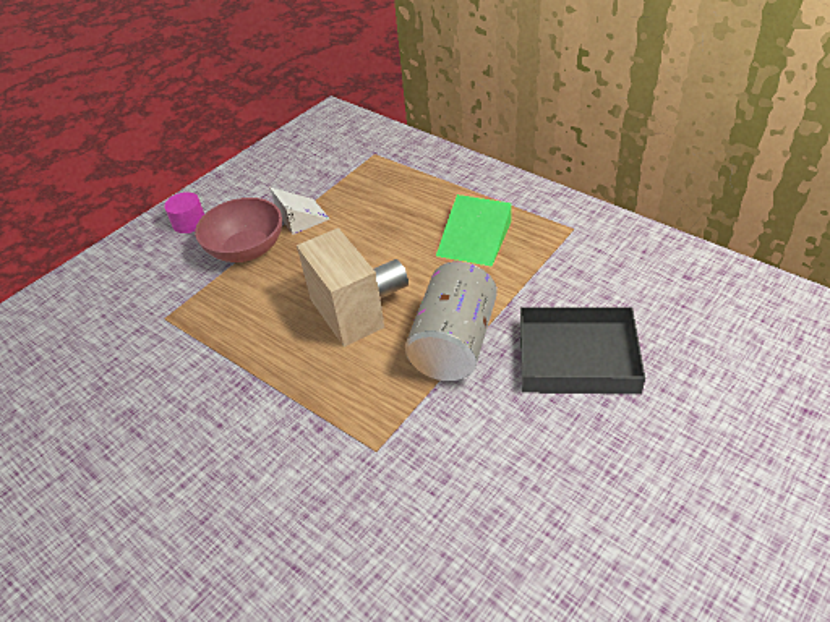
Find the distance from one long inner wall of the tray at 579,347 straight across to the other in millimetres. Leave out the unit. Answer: 93
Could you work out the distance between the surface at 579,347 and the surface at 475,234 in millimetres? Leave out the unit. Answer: 206
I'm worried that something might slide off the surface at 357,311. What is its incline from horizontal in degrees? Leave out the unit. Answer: 90
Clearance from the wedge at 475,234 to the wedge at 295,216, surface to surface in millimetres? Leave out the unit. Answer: 159
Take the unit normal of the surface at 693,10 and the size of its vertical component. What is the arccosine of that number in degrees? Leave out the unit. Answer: 90
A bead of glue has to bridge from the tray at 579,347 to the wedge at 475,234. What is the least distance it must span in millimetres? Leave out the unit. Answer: 95
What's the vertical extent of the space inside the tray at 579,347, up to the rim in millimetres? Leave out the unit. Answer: 25
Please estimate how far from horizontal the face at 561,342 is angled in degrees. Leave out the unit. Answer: 0
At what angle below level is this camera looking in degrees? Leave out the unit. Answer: 46
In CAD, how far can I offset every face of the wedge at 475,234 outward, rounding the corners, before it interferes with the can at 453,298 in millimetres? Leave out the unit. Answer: 74
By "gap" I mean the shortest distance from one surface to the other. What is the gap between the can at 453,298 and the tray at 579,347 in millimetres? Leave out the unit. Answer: 28
